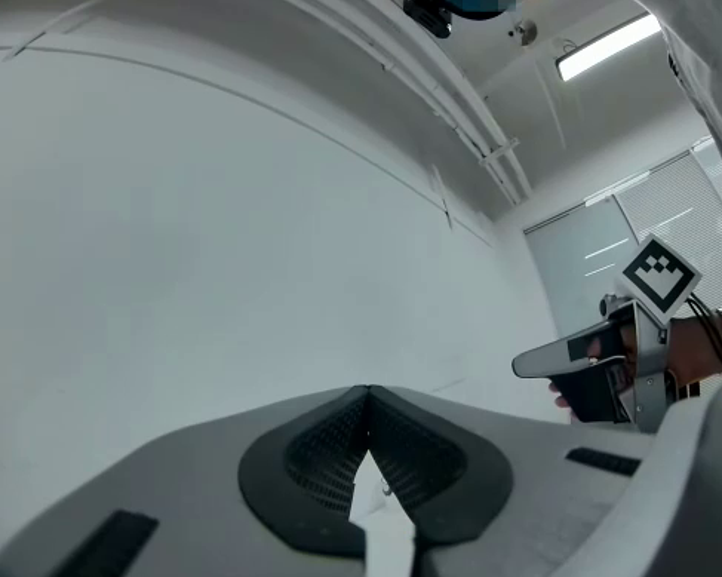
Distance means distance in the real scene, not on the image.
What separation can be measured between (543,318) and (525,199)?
1345mm

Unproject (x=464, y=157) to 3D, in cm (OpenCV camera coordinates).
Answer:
(127.3, -160.2, 234.4)

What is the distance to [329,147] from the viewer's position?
2.930 feet

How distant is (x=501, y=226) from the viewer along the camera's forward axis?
7.508 ft

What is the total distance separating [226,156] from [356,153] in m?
0.66

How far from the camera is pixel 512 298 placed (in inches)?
74.55

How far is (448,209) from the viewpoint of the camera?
151.7 cm

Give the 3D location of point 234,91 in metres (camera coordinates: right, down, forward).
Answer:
(-0.510, -0.781, 0.640)

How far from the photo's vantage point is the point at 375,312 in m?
0.76

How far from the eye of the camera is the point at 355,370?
63.3 cm

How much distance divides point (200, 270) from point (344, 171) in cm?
71.7

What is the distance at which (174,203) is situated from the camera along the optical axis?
441 millimetres

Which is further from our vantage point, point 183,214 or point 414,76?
point 414,76

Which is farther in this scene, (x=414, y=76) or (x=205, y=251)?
(x=414, y=76)

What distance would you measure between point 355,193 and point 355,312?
0.52 m

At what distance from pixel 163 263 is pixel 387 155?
1.27 m

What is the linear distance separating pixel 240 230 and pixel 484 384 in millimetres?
1309

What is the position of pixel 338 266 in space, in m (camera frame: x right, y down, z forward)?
(-0.072, -0.072, 0.719)

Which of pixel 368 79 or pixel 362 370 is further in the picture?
pixel 368 79

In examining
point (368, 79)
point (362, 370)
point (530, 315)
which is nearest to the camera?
point (362, 370)

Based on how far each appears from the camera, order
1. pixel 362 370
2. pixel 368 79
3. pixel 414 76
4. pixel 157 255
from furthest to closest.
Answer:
pixel 368 79, pixel 414 76, pixel 362 370, pixel 157 255

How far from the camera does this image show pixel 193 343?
1.321ft

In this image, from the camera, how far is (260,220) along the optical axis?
1.926 ft
